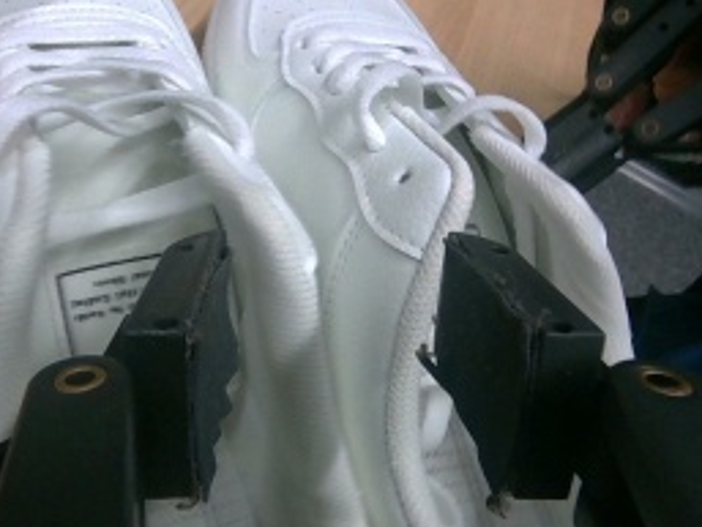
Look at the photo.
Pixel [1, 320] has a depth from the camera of 9.1 cm.
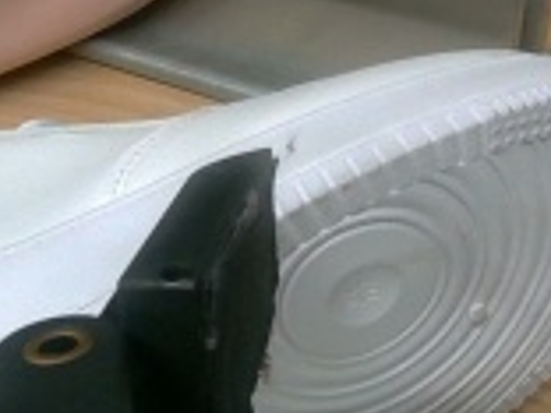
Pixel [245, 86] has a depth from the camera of 31.7 cm.
